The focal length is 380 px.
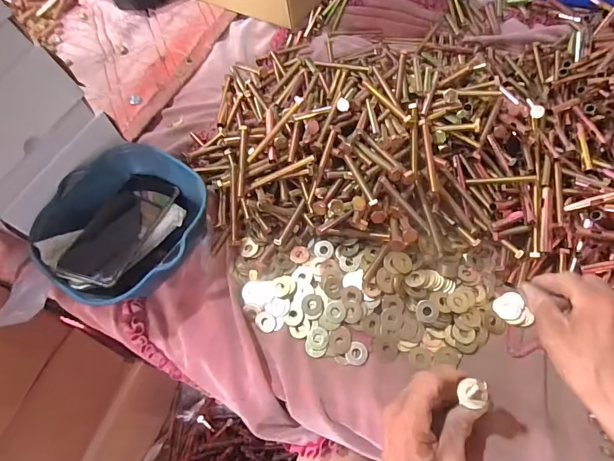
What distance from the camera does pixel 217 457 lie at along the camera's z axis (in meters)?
0.76

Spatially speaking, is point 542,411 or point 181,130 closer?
point 542,411

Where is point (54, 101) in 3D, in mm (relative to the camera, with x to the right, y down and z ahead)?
(-289, -149, 440)

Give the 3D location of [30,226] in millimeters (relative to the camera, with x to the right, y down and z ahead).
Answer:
(-326, -7, 467)

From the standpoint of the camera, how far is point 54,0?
0.79m

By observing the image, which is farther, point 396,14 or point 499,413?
point 396,14

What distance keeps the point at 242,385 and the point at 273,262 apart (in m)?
0.14

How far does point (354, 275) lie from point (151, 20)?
26.37 inches

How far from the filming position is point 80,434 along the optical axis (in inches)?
25.47

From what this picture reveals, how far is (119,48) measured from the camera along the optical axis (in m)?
0.72

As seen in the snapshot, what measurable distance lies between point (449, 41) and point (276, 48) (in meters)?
0.32

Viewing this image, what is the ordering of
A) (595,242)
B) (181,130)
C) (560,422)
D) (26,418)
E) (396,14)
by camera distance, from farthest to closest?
(396,14) > (181,130) > (26,418) > (595,242) > (560,422)

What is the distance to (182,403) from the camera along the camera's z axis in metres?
0.87

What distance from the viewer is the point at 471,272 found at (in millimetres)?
458

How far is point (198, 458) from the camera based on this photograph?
0.75 m

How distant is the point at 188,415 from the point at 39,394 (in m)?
0.35

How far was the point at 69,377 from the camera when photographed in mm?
593

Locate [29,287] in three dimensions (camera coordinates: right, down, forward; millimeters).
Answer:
(-309, 62, 445)

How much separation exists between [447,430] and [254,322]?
0.23 meters

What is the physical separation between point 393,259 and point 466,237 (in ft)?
0.34

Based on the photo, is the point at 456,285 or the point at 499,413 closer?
the point at 499,413

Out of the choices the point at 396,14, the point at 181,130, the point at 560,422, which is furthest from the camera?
the point at 396,14

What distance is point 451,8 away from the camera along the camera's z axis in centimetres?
70.0
